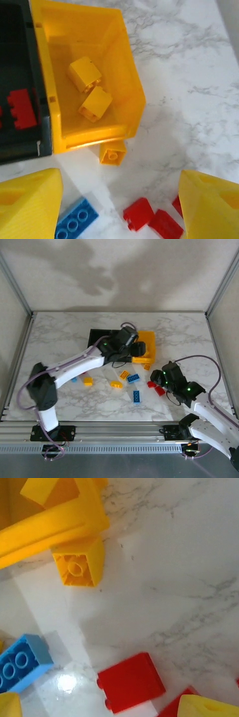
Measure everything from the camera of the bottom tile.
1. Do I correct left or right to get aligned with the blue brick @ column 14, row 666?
The blue brick @ column 14, row 666? left.
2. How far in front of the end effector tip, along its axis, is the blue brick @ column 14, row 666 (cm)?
The blue brick @ column 14, row 666 is 10.4 cm ahead.
